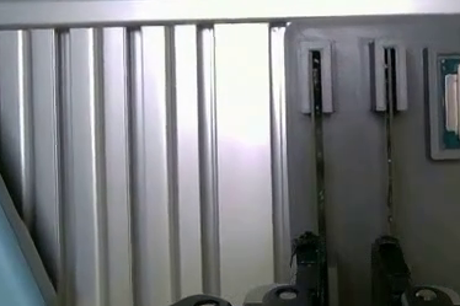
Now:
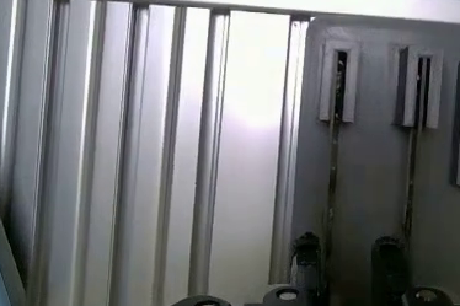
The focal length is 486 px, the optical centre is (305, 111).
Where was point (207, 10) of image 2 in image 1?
[193, 26]
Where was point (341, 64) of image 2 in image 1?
[316, 62]
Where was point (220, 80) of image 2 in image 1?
[211, 88]
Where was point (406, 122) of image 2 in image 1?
[379, 107]
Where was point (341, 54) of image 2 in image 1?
[315, 53]
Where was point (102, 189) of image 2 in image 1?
[115, 197]
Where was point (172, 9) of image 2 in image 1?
[162, 28]
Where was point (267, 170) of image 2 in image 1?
[261, 164]
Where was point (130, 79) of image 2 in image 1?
[130, 95]
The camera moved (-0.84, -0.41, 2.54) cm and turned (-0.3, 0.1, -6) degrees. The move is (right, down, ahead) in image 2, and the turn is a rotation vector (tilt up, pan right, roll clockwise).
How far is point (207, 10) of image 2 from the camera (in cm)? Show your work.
Same point in image 1: (193, 26)
Lens distortion: small
With the camera's turn undone = (193, 26) rotated by (0.3, -0.1, 6) degrees = (202, 12)
Parallax in x = 202 − 207 = -5 px, too small to triangulate
Depth ≈ 23.8 cm
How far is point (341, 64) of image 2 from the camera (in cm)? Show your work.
Same point in image 1: (316, 62)
Lens distortion: small
With the camera's turn undone = (316, 62) rotated by (0.3, -0.1, 6) degrees = (320, 61)
Parallax in x = 320 − 341 = -21 px
Pixels from centre = 320 − 305 = 15 px
Depth = (focal length × move right − pixels from centre × move ahead) / parallax = (486 × (-0.84) − 15 × 2.54) / (-21) = (-408.24 − 38.1) / (-21) = -446.34 / (-21) = 21.3 cm
